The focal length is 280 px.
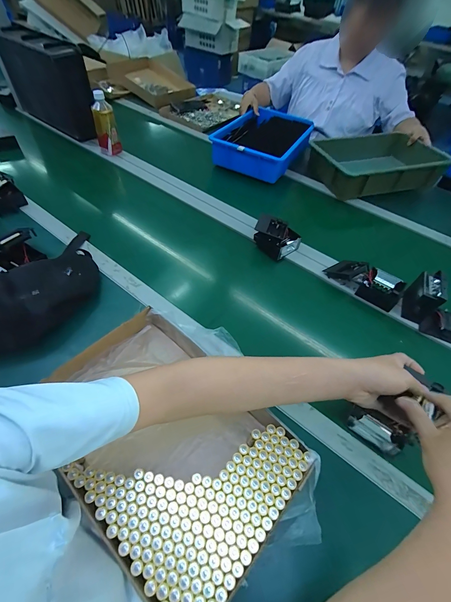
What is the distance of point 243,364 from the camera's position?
1.235ft

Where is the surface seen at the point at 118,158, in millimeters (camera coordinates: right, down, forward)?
(-396, -527, 1038)

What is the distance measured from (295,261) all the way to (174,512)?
60.2 cm

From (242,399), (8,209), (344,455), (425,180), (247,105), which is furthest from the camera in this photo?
(247,105)

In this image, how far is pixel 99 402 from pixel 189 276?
57.63 inches

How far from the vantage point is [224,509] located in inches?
14.10

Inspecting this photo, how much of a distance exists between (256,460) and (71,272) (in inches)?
19.81

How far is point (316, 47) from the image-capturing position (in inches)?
49.13

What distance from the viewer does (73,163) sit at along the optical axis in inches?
49.72

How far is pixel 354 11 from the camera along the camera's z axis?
1.074 m

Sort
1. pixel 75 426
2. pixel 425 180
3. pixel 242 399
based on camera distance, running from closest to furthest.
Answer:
pixel 75 426
pixel 242 399
pixel 425 180

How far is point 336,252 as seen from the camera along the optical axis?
1.150 m

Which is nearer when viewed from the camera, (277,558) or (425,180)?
(277,558)

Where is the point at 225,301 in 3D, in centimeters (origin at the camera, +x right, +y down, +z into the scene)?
(0.1, 0.1, 178.8)

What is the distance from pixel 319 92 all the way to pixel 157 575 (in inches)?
64.50

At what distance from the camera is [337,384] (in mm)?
384

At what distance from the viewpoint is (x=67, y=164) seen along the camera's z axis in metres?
1.299

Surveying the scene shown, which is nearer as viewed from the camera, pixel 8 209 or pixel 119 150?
pixel 8 209

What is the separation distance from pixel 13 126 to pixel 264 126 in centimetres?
128.5

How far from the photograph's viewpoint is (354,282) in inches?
26.77

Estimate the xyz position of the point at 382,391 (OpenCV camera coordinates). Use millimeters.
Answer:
(215, 125, 384)

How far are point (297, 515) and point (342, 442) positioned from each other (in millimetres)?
139

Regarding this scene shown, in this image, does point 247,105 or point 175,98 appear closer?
point 247,105
